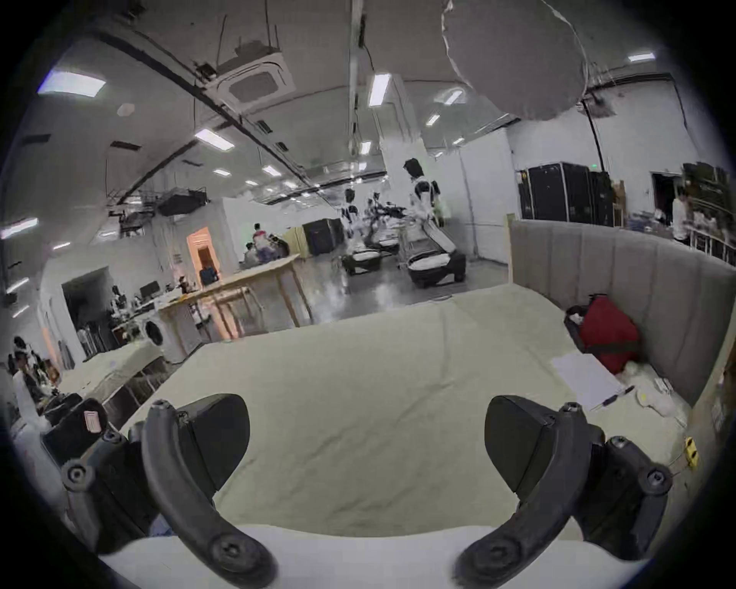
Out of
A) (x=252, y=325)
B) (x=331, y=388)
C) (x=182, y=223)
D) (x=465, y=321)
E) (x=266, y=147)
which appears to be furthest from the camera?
(x=182, y=223)

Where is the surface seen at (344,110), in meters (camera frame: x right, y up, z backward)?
(-0.753, 5.989, -5.384)

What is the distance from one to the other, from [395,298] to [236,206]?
7.030 metres

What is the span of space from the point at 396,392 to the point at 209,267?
8.998 feet

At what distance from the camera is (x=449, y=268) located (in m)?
2.388

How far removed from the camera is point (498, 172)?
2101 mm

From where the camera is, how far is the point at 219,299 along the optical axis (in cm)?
283.0

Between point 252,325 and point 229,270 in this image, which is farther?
point 229,270

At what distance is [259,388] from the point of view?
0.689 meters

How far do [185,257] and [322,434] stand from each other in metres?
8.719

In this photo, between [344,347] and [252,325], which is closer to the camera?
[344,347]

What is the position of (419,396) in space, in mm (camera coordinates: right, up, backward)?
(138, -271, -532)

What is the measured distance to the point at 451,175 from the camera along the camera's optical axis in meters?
3.103

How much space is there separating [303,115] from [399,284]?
6495 millimetres

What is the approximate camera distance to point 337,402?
57.1 cm

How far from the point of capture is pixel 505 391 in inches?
17.74

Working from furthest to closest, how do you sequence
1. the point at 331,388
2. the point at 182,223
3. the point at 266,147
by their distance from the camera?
the point at 182,223, the point at 266,147, the point at 331,388

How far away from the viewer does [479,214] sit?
278.0 cm

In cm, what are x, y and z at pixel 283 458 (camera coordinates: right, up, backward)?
(-20.3, -39.4, -40.4)

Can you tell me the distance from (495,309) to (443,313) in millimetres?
237

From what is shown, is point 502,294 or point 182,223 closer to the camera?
point 502,294

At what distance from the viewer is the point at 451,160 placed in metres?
2.918

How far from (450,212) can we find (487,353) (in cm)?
324.3
